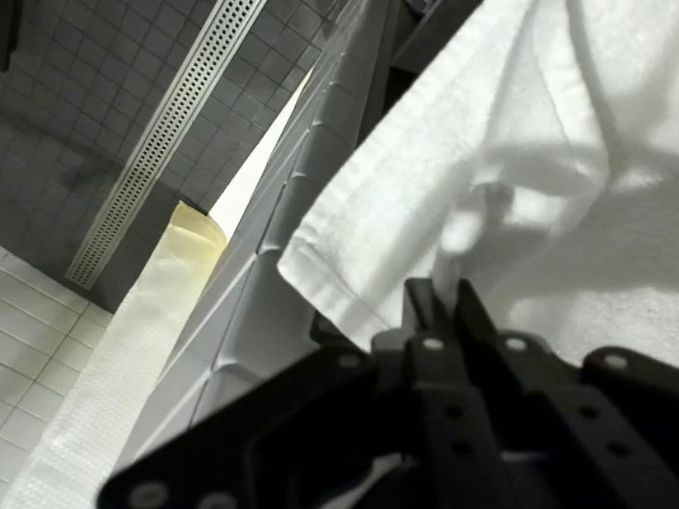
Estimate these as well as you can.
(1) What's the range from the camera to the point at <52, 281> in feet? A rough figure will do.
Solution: 5ft or so.
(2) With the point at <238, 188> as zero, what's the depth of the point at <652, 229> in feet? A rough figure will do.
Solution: -4ft, approximately.
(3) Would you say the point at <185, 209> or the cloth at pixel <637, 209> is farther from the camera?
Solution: The point at <185, 209> is further.
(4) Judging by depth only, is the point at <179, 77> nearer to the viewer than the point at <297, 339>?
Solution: no
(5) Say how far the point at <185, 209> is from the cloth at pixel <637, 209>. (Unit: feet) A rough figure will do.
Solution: Looks like 4ft.
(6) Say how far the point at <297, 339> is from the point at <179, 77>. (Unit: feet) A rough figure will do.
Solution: Straight line: 4ft.
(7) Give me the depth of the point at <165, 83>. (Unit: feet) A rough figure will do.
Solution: Approximately 4ft.
